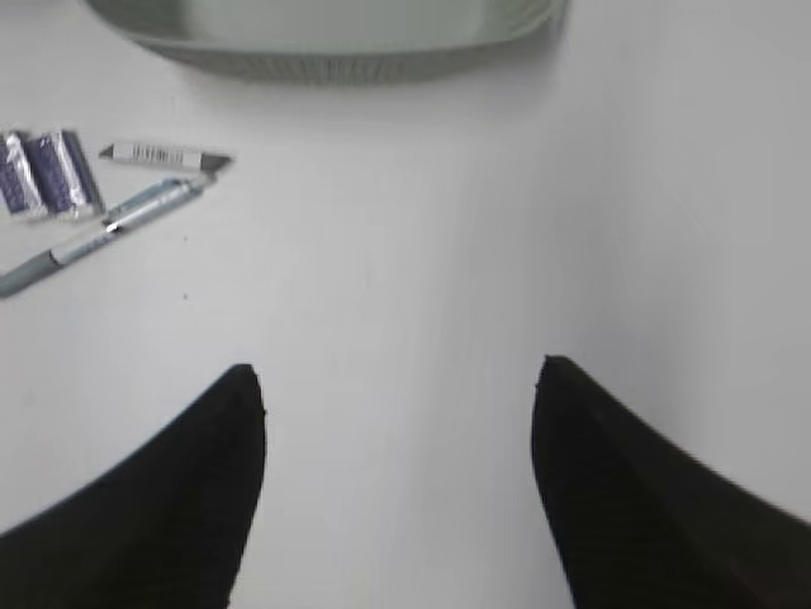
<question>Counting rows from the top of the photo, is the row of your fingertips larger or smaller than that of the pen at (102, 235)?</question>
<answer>larger</answer>
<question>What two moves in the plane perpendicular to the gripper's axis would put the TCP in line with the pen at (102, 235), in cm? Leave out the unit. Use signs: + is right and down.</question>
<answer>[-15.8, 4.5]</answer>
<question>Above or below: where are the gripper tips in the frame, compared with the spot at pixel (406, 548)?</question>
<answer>above</answer>
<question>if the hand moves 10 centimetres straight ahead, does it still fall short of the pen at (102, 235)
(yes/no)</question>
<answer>yes</answer>
